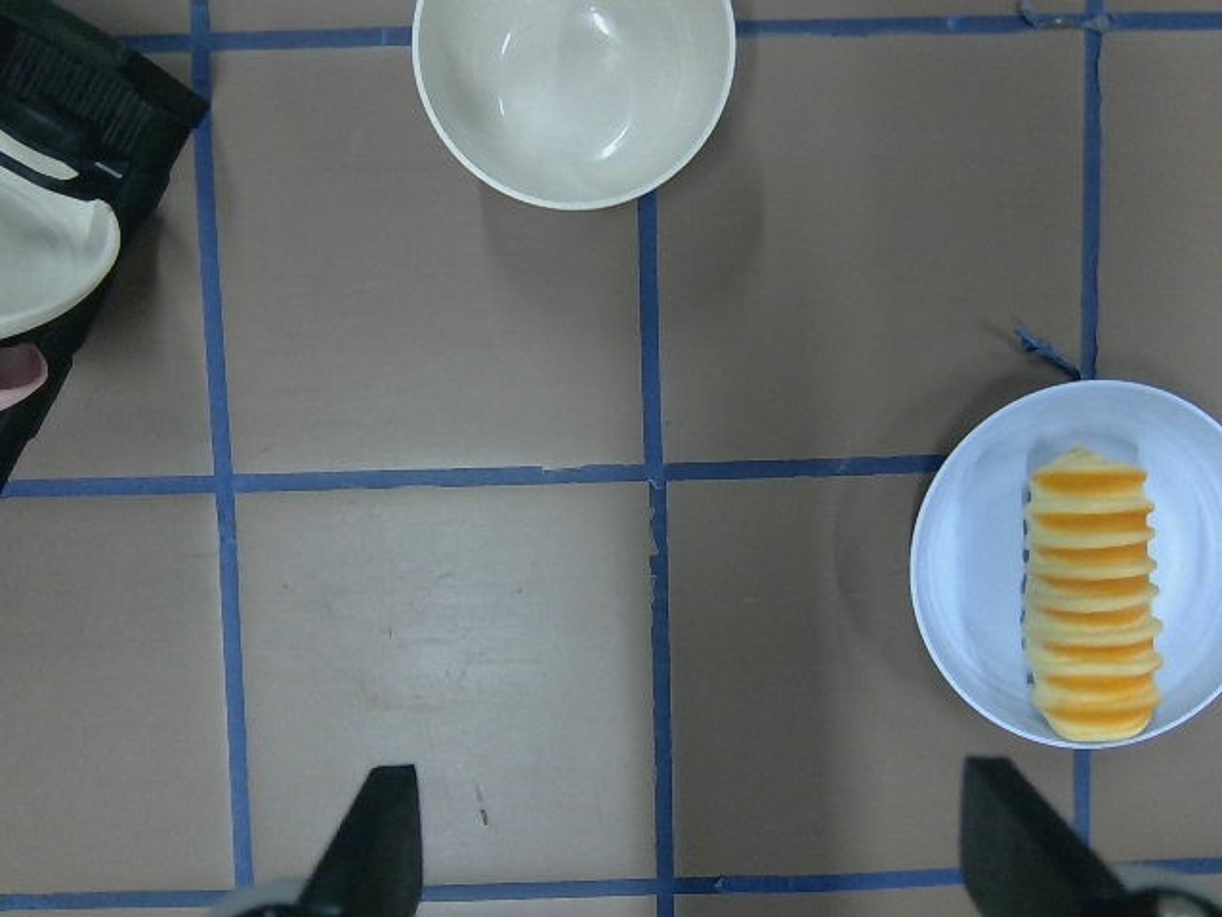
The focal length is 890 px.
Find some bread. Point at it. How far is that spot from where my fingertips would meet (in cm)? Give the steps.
Where the fingertips would meet: at (684, 779), depth ≈ 16.0 cm
Bread: at (1093, 625), depth ≈ 45.5 cm
Ahead = object depth − fingertip depth = 45.5 − 16.0 = 29.5 cm
Right of the fingertips ≈ 23.3 cm
Down from the fingertips ≈ 2.7 cm
Distance = √(ahead² + right² + down²) = √(29.5² + 23.3² + 2.7²) = 37.7 cm
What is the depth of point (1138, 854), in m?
0.512
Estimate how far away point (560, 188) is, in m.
0.451
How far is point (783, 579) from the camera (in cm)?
49.9
